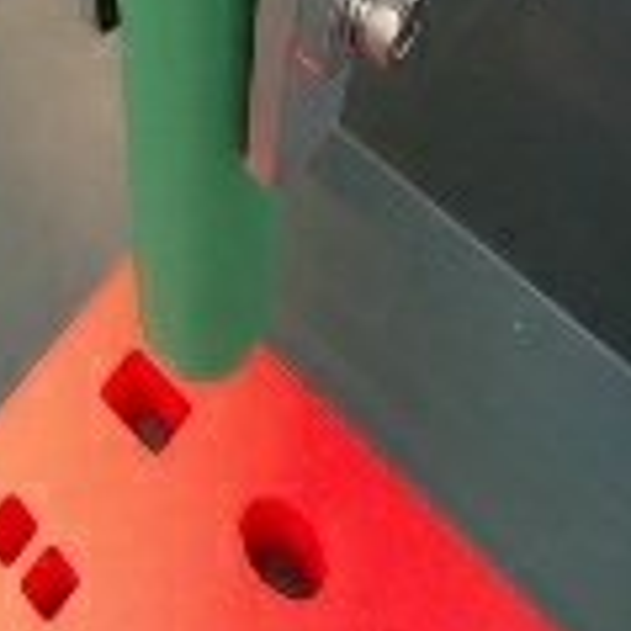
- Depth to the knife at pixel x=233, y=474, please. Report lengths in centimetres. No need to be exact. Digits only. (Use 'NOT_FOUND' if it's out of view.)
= NOT_FOUND
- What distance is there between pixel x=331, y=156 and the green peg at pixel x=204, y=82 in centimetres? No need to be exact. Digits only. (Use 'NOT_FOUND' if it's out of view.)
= 35
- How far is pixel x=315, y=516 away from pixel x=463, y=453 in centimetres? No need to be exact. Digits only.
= 10
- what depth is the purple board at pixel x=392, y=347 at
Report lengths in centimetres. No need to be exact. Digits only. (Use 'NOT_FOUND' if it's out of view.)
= NOT_FOUND
